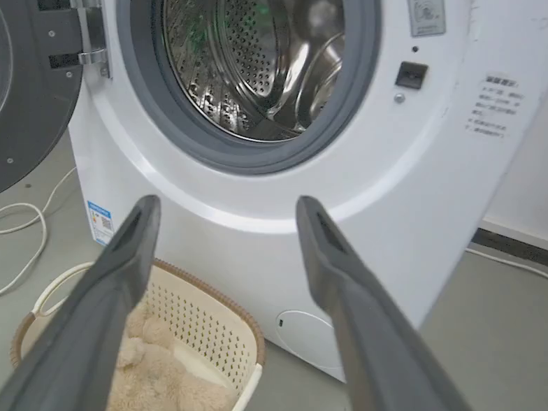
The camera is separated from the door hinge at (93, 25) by 0.431 metres.
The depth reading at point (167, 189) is 0.523 metres.
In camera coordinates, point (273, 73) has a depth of 0.752 metres.
